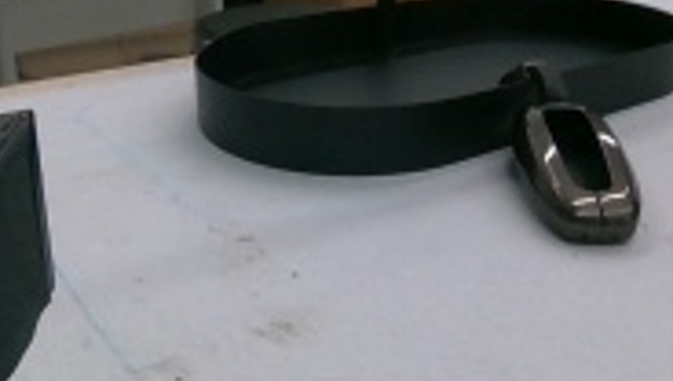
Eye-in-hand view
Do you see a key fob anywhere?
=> Yes.
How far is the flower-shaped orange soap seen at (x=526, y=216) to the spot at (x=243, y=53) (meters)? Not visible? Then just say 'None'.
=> None
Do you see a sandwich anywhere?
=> No.
